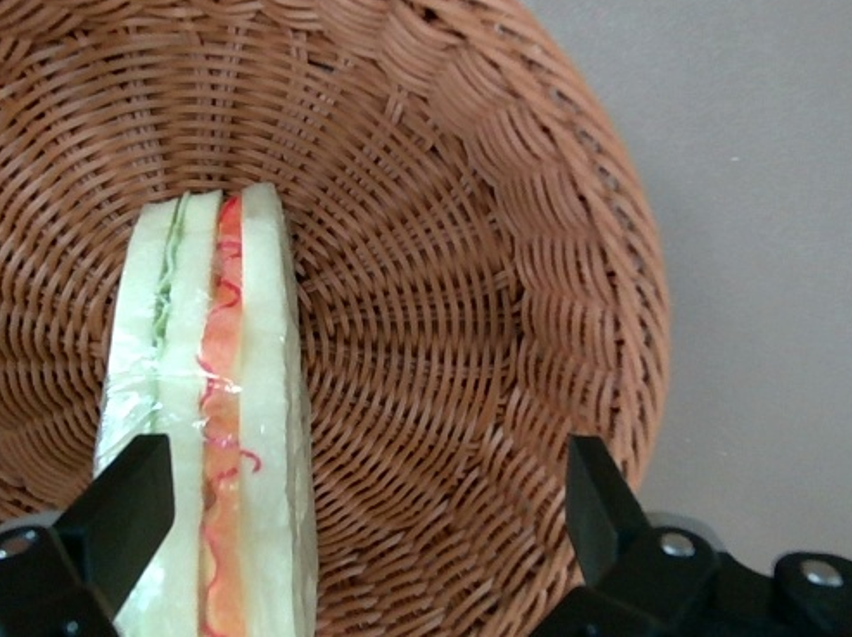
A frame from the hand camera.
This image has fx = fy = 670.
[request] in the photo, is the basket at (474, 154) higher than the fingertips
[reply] yes
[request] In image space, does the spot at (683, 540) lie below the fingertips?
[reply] yes
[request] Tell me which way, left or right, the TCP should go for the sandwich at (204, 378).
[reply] left
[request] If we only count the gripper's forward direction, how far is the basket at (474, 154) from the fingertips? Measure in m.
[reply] 0.074
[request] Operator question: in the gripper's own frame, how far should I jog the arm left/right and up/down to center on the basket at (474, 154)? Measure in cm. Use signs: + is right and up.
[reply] 2.9, 6.7
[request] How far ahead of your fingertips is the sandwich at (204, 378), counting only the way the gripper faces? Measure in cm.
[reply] 2.2
